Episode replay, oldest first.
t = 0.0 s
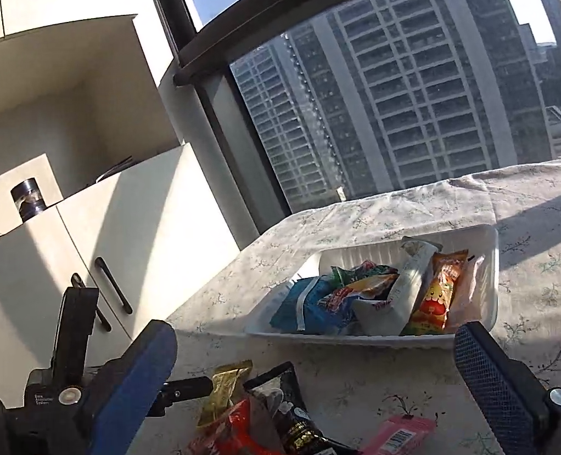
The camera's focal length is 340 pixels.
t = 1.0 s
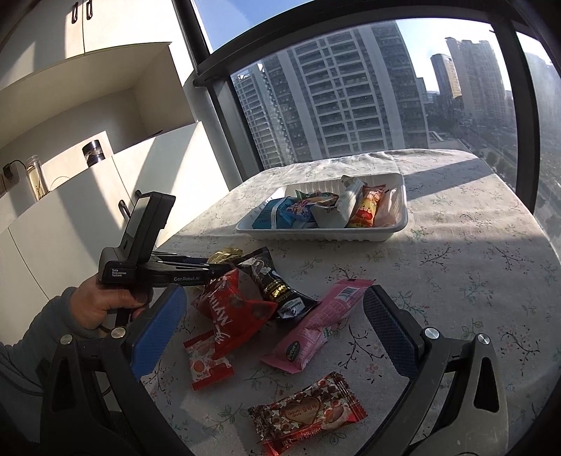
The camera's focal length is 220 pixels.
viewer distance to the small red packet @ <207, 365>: 0.163 m
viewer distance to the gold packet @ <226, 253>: 0.334 m
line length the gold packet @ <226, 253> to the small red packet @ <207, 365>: 0.190 m
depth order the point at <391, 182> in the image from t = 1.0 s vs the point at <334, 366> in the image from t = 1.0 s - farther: the point at <391, 182> in the image from t = 1.0 s
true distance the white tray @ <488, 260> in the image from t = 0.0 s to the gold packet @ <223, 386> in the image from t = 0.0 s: 0.304 m
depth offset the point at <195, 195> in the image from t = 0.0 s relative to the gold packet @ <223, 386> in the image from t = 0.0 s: 0.508 m
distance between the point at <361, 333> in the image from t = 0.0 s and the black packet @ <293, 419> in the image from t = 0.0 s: 0.120 m
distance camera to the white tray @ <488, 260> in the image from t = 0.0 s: 0.303 m
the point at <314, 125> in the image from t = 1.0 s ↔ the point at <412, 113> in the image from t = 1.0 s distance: 0.358 m
